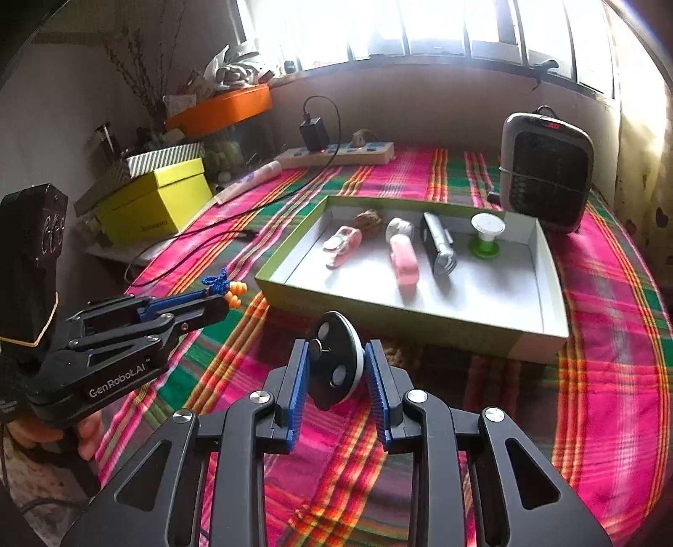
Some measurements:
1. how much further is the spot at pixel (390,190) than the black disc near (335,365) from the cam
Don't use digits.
Ten inches.
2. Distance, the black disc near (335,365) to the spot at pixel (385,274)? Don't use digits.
Six inches.
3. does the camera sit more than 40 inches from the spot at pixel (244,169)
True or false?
False.
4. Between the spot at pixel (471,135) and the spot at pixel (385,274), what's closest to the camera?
The spot at pixel (385,274).
